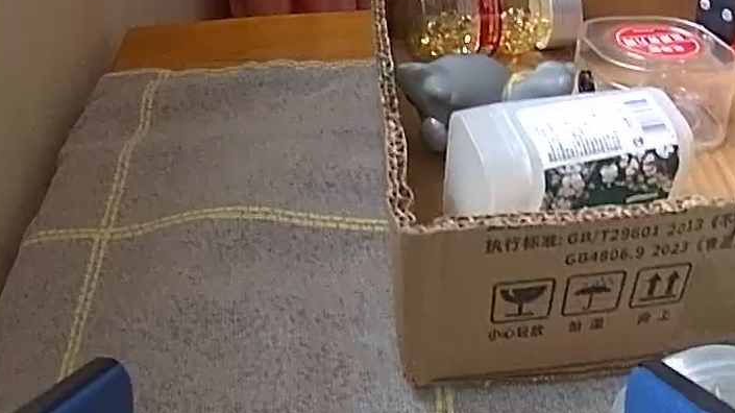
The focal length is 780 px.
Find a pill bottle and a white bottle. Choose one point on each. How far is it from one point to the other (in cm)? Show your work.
Pill bottle: at (500, 17), depth ≈ 40.4 cm
White bottle: at (564, 153), depth ≈ 25.6 cm
Gap in the image plane ≈ 7.9 cm
Depth gap = 40.4 - 25.6 = 14.8 cm
Total distance = √(gap in the image plane² + depth gap²) = √(7.9² + 14.8²) = 16.8 cm
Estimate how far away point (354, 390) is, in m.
0.273
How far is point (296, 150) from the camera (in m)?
0.379
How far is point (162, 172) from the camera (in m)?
0.372
